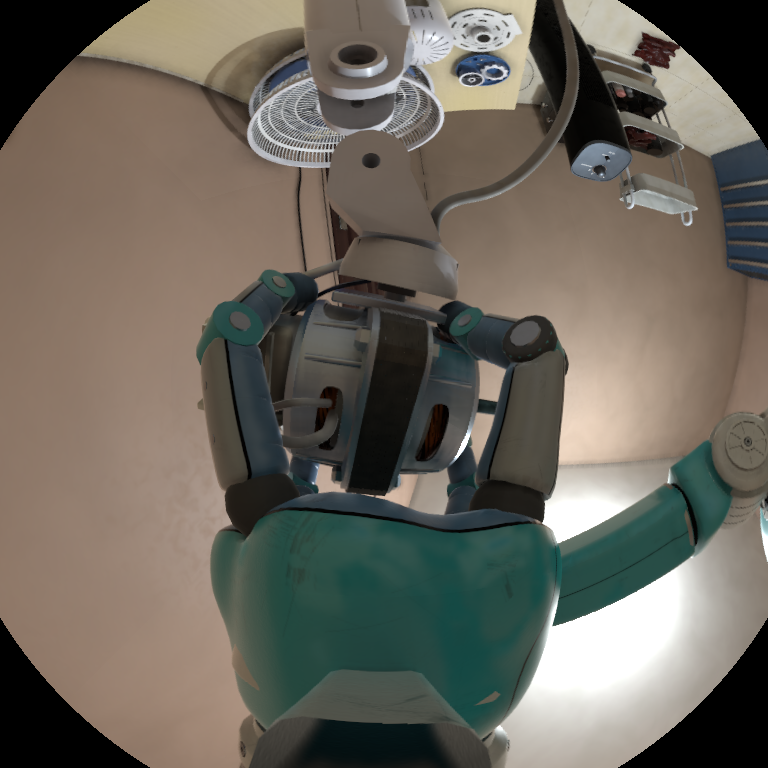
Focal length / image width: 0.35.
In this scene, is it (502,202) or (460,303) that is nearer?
(460,303)

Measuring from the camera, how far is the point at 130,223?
0.642 feet

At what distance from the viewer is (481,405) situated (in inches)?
4.97

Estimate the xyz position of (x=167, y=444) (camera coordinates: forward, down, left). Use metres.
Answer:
(0.289, 0.085, 0.304)

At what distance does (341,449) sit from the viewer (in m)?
0.09

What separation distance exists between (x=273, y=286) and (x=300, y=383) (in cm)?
3.3

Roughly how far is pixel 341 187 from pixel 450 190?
177.9 cm

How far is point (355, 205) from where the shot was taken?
0.07 meters

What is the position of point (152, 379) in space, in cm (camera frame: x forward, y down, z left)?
(26.9, -0.6, 30.9)

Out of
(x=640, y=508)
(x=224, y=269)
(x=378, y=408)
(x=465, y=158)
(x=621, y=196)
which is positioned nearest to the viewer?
(x=378, y=408)

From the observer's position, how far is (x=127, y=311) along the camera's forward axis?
224mm

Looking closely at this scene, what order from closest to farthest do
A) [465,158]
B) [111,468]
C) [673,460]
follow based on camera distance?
1. [111,468]
2. [465,158]
3. [673,460]

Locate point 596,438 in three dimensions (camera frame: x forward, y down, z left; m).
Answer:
(1.656, 0.432, -1.684)

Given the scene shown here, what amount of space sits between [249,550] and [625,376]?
225.2 centimetres

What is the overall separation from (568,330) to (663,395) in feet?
3.64

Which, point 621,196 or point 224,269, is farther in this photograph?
point 621,196

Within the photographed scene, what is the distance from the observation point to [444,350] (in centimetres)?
9.4

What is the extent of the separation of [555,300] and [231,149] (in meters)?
1.77

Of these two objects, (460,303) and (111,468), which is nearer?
(460,303)

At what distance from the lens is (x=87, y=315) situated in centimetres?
16.8

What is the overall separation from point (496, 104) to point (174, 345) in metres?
0.84

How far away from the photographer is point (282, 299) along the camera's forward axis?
8.0 centimetres

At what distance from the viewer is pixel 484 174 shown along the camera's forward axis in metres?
1.25
